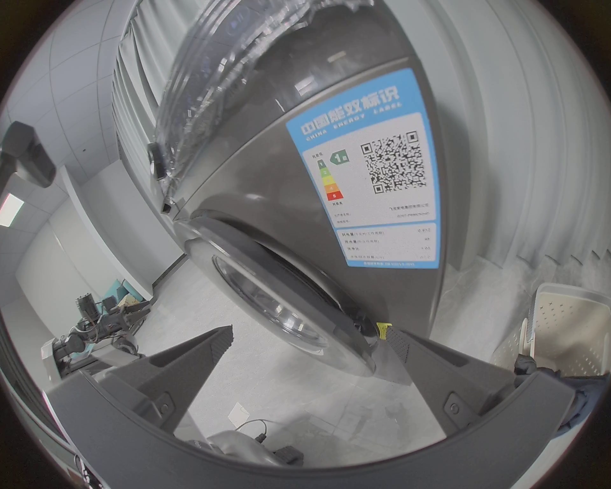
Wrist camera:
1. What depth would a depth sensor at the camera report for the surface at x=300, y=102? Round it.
0.06 m
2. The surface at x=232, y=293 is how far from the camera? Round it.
0.44 m
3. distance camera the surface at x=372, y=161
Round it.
0.07 m
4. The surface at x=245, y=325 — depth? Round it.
0.95 m
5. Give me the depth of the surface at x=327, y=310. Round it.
0.14 m
